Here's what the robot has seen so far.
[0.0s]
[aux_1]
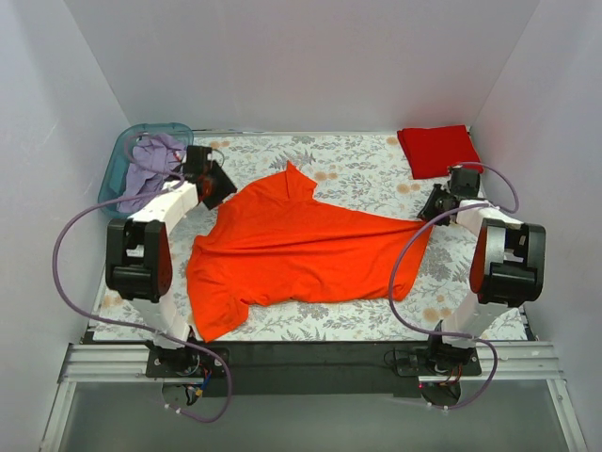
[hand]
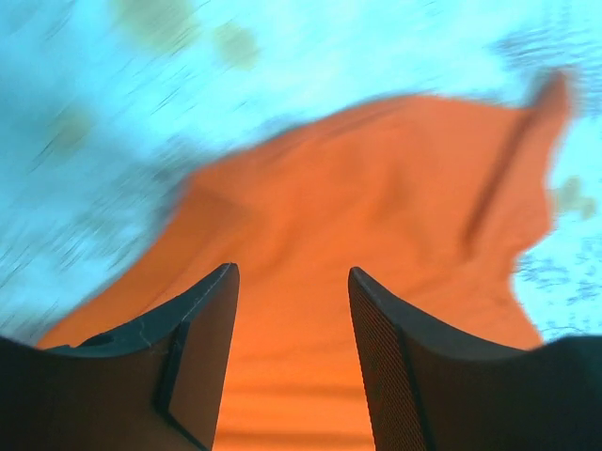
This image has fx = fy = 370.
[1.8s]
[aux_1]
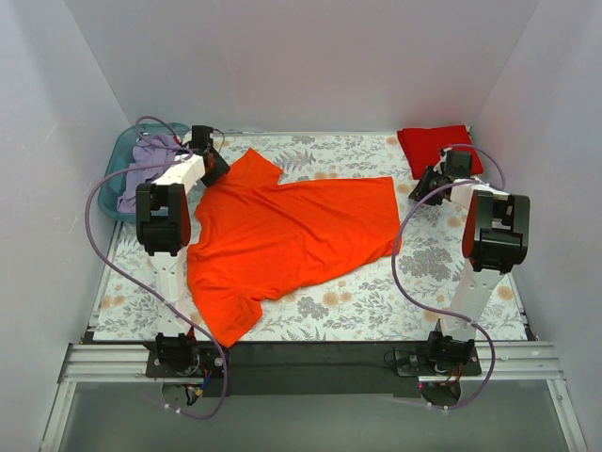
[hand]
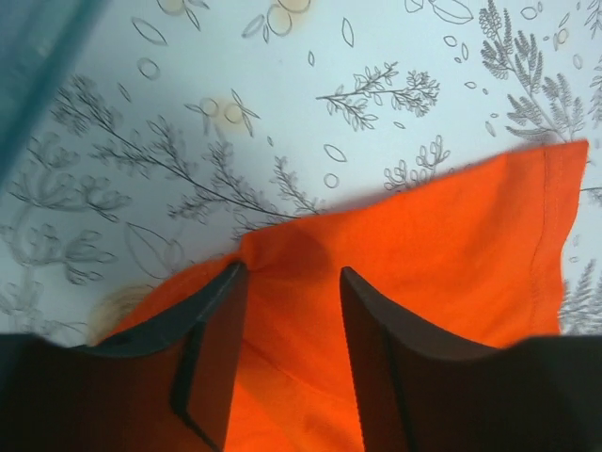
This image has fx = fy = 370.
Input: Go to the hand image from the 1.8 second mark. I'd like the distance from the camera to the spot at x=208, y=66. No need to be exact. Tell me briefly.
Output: Looks like 13 cm.
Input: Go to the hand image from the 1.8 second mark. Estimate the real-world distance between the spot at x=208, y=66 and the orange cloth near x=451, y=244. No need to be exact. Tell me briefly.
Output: Best guess: 13 cm.
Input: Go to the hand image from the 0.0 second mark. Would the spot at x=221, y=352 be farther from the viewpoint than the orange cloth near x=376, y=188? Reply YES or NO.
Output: NO.
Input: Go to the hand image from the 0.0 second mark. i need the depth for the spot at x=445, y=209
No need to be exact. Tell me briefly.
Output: It's about 27 cm away.
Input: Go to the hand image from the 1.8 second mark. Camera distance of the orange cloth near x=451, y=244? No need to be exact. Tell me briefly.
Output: Estimated at 17 cm.
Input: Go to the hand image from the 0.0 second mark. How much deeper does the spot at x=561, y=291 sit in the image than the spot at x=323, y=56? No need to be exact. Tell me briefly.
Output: That's about 18 cm.
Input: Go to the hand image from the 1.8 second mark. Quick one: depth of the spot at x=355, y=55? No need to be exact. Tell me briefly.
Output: I'd say 14 cm.
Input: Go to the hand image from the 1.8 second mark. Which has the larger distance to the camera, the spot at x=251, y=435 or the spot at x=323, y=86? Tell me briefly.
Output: The spot at x=251, y=435, by depth.
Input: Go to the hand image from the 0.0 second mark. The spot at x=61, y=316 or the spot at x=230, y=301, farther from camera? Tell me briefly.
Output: The spot at x=61, y=316 is further.
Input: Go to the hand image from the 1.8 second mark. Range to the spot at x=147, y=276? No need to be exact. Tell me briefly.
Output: About 14 cm.
